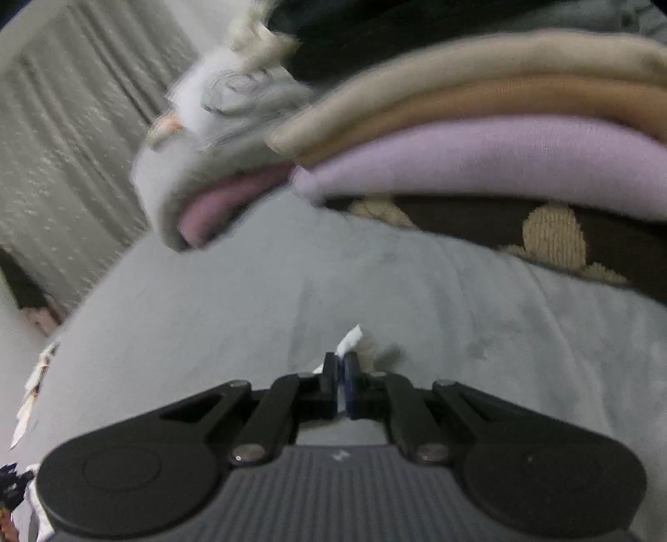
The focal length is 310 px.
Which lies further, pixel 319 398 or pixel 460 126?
pixel 460 126

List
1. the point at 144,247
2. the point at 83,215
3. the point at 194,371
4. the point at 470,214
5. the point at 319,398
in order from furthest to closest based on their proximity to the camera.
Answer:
the point at 83,215, the point at 144,247, the point at 194,371, the point at 470,214, the point at 319,398

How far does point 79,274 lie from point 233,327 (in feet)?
8.908

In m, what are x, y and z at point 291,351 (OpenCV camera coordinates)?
(-0.035, 0.045, 0.219)

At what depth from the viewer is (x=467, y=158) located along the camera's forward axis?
161 millimetres

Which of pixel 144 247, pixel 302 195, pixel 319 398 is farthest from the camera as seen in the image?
pixel 144 247

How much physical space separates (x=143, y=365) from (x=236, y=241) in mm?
228

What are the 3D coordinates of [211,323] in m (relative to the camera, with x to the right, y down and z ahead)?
(-0.140, 0.038, 0.315)

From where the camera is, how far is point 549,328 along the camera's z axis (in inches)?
5.26

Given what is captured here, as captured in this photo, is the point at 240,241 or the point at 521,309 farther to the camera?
the point at 240,241

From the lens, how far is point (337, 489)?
1.81 inches

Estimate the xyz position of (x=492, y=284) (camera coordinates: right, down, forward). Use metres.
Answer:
(0.093, -0.003, 0.172)

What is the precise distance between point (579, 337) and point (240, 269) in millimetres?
347

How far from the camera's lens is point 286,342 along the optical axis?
0.229 meters

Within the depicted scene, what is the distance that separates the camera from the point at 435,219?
22.8 centimetres

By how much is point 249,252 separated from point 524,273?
1.057 ft

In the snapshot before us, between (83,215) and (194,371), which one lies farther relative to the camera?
(83,215)

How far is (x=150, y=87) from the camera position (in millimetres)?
1654

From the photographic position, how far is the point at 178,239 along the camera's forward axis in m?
0.600

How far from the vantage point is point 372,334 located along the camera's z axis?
19.3 centimetres

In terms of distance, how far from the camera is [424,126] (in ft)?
0.608

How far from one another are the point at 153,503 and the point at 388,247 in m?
0.236

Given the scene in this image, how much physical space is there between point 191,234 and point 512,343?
547mm
